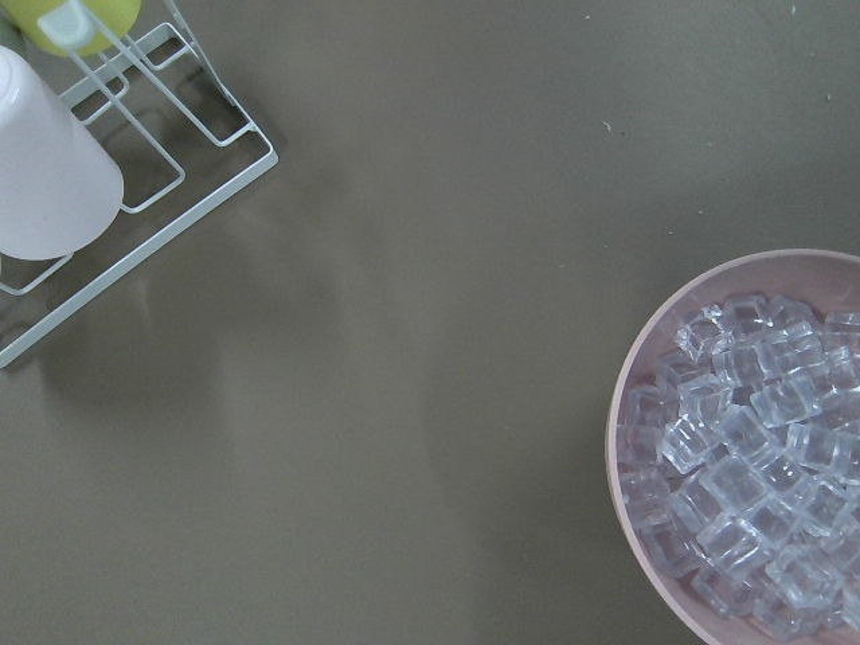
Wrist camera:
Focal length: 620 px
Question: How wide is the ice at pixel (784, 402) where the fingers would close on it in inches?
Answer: About 0.8 inches.

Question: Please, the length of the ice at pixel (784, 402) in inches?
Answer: I'd put the ice at pixel (784, 402) at 1.2 inches.

